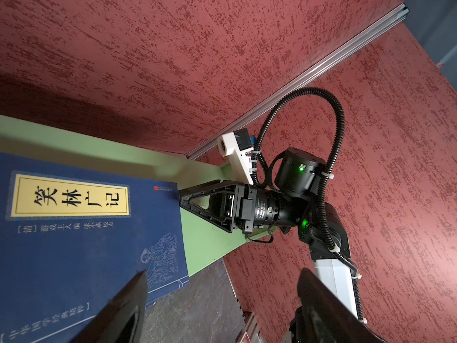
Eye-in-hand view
width (the yellow title label at (45,197))	0.029 m.
the yellow title label at (45,197) depth (from camera)	0.152 m.
the blue book at (68,229) depth	0.157 m.
